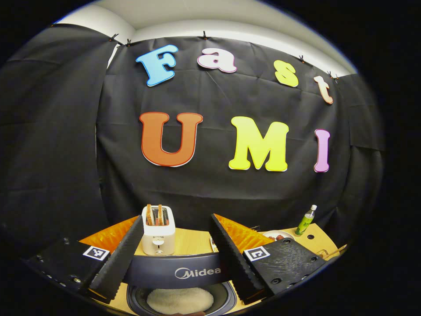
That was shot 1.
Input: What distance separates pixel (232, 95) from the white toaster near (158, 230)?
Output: Approx. 72.8 centimeters
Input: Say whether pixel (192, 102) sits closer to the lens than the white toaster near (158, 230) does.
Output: No
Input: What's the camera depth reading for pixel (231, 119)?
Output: Approx. 65.2 centimeters
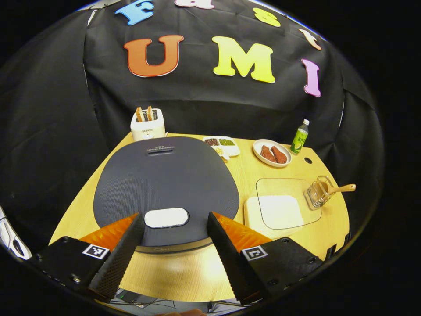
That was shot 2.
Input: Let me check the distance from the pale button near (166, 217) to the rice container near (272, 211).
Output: Approx. 27.8 centimeters
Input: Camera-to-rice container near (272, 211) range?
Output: Approx. 30.4 centimeters
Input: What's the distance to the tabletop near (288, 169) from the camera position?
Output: Approx. 53.3 centimeters
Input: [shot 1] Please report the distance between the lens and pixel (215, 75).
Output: Approx. 61.7 centimeters
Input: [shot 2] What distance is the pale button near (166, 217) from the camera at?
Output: Approx. 13.9 centimeters
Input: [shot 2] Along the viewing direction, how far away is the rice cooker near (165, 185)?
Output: Approx. 17.5 centimeters
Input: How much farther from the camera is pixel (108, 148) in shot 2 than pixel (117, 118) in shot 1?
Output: 13.7 centimeters
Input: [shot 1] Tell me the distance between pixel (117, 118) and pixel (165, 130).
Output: Approx. 26.2 centimeters
